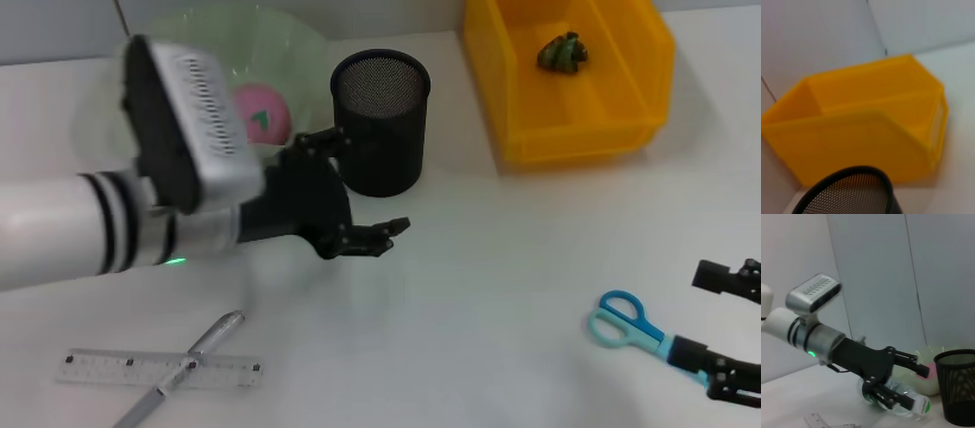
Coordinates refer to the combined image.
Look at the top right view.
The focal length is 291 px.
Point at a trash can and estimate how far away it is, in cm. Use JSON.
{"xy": [862, 128], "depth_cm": 31.9}
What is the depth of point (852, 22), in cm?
65.5
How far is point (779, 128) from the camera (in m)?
0.35
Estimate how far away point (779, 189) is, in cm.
40.2
